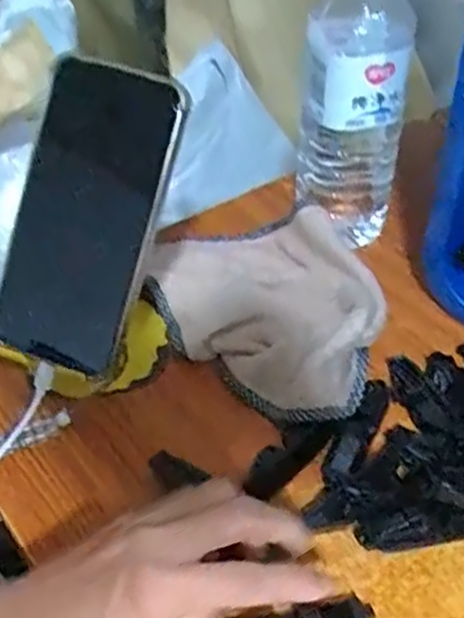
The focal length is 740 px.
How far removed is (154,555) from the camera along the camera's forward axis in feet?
0.944

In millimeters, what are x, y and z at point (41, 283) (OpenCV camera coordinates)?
(-110, -14, 432)

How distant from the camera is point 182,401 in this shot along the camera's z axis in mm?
449

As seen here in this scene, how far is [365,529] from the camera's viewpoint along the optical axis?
369 millimetres

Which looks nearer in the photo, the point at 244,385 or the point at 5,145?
the point at 244,385

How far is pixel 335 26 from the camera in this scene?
499 mm

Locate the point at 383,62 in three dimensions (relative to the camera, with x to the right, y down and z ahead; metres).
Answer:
(0.094, -0.151, 0.467)

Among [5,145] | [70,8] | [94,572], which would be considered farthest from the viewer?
[70,8]

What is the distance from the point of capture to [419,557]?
1.208 ft

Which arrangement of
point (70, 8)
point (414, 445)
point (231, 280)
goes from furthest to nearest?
point (70, 8) > point (231, 280) > point (414, 445)

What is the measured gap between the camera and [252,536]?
30.3 centimetres

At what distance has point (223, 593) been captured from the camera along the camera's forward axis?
28.5 cm

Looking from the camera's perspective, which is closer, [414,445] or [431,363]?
[414,445]

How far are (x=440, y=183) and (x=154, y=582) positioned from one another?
30.1 centimetres

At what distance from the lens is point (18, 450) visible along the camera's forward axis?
420mm

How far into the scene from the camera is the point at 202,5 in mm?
1032

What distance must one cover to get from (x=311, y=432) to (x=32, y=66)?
0.479 metres

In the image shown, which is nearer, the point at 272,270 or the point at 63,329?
the point at 63,329

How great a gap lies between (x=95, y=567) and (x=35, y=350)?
0.628 ft

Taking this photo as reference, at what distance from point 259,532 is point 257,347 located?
166 millimetres

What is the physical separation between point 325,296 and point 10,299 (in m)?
0.198

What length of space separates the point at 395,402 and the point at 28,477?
8.58 inches

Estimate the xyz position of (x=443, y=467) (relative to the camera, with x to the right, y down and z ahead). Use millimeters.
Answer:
(111, 83, 381)
